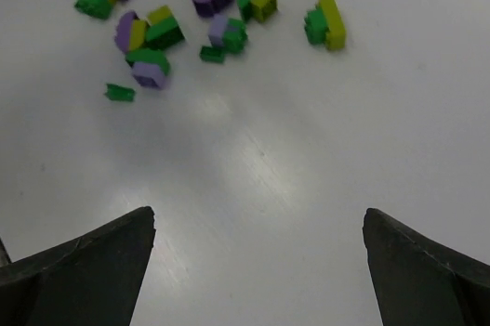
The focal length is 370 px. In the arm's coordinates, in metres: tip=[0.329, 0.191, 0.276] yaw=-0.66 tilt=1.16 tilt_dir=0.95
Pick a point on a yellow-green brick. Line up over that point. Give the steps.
Yellow-green brick: at (336, 29)
Going straight down, the gripper lands at: (289, 255)
Error right in the picture ~ 0.061 m
Error up in the picture ~ 0.272 m
Picture right, in the arm's axes = (cos(yaw), sin(yaw)) = (cos(-0.66), sin(-0.66)) = (0.790, -0.613)
Picture up, in the arm's axes = (-sin(yaw), cos(yaw)) = (0.613, 0.790)
Move = error right * picture right + error up * picture up = 0.061 * (0.790, -0.613) + 0.272 * (0.613, 0.790) = (0.215, 0.177) m
Goal = tip + move = (0.329, 0.191) + (0.215, 0.177) = (0.544, 0.368) m
Length of the move = sqrt(0.215**2 + 0.177**2) = 0.278 m
Lined up to begin with (within 0.02 m)? 0.278 >= 0.02, so no
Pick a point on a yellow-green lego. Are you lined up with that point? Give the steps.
Yellow-green lego: at (161, 14)
Going straight down, the gripper lands at: (289, 255)
Error right in the picture ~ -0.164 m
Error up in the picture ~ 0.307 m
Picture right, in the arm's axes = (cos(yaw), sin(yaw)) = (cos(-0.66), sin(-0.66)) = (0.790, -0.613)
Picture up, in the arm's axes = (-sin(yaw), cos(yaw)) = (0.613, 0.790)
Move = error right * picture right + error up * picture up = -0.164 * (0.790, -0.613) + 0.307 * (0.613, 0.790) = (0.059, 0.343) m
Goal = tip + move = (0.329, 0.191) + (0.059, 0.343) = (0.388, 0.534) m
Length of the move = sqrt(0.059**2 + 0.343**2) = 0.348 m
Lined up (within 0.02 m)? 0.348 >= 0.02, so no
